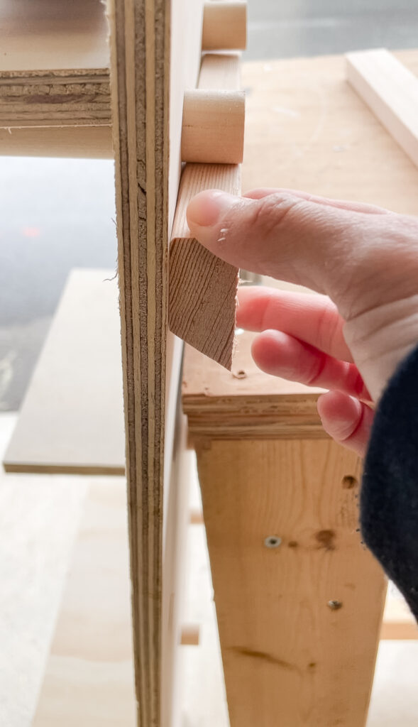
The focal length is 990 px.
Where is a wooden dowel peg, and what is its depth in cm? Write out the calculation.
Position in the image: (213, 126)
Edges: (211, 162), (215, 90)
Size in the image = sqrt((215 - 211)^2 + (162 - 90)^2) = 72 px
True size: about 2.7 cm
Depth = focal length * true size / size in the image = 990 * 2.7 / 72 = 37.1 cm
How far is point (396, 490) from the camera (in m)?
0.325
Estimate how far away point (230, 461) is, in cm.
46.5
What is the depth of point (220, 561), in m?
0.502
